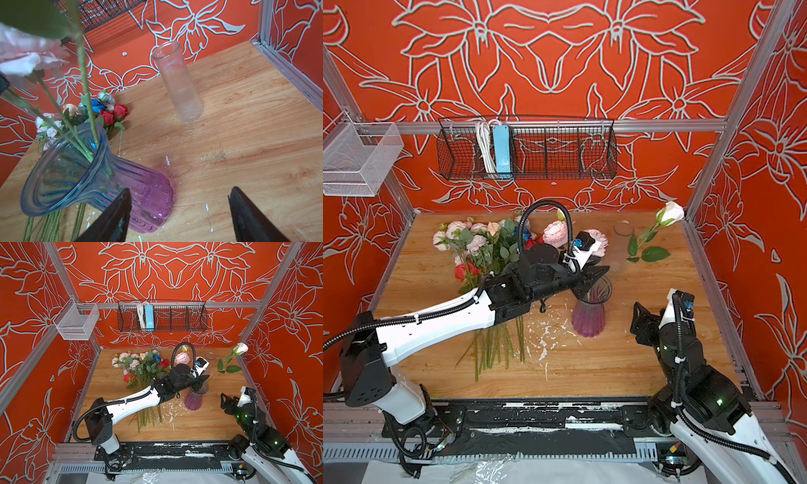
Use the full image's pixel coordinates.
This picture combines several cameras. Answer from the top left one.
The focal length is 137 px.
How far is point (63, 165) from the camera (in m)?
0.18
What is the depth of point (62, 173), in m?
0.17
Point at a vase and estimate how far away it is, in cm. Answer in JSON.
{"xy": [75, 166], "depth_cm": 18.8}
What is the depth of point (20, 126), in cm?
69.9
